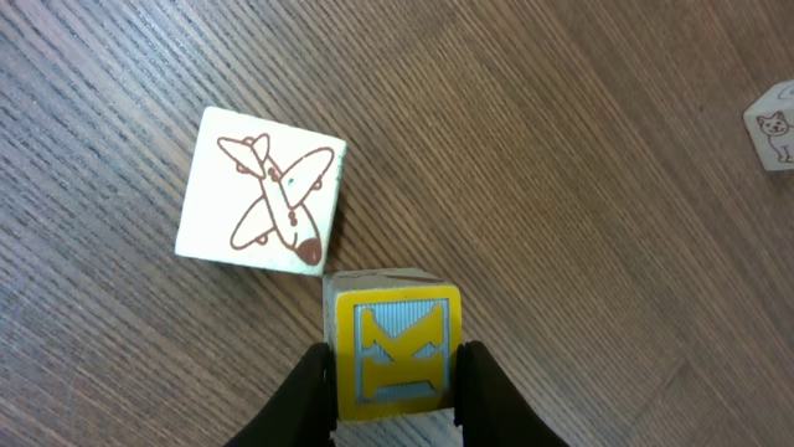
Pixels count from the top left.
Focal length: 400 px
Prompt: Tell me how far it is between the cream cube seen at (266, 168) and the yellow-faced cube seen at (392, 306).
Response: 3.9 cm

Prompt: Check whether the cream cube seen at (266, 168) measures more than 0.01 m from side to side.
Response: yes

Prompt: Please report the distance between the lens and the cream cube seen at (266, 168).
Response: 8.2 cm

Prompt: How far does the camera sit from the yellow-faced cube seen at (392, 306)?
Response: 8.8 cm

